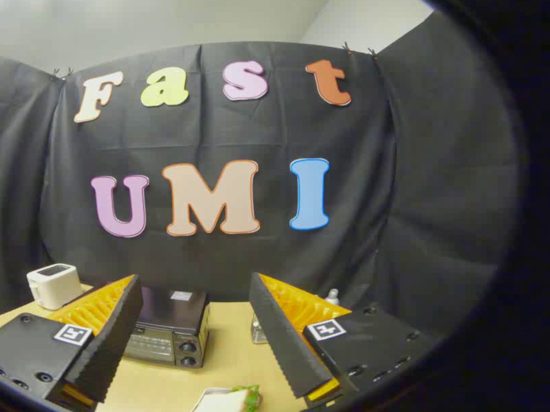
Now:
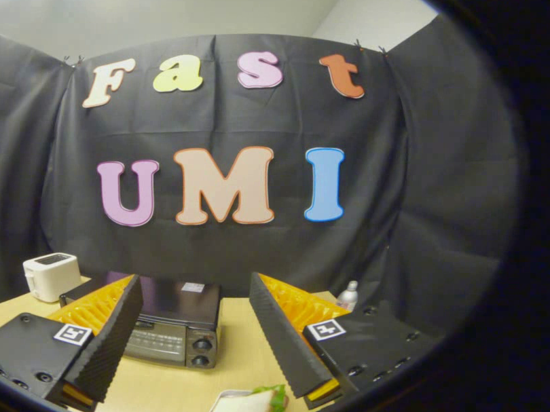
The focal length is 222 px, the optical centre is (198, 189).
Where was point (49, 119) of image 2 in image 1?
[43, 135]
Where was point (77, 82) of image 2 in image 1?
[68, 96]
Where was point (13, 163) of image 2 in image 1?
[11, 179]
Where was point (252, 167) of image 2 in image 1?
[238, 180]
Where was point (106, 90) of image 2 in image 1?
[96, 105]
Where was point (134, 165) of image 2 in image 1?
[125, 180]
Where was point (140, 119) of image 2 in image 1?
[130, 134]
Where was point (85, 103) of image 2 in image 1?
[76, 118]
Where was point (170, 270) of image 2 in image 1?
[163, 278]
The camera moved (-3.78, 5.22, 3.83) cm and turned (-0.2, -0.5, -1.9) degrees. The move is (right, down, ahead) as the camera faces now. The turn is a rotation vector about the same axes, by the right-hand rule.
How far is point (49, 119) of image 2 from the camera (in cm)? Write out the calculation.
Match in image 1: (43, 135)
Lens distortion: too large to triangulate
Depth ~ 93.6 cm
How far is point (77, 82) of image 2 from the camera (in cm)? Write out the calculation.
Match in image 1: (68, 96)
Lens distortion: too large to triangulate
Depth ~ 99.7 cm
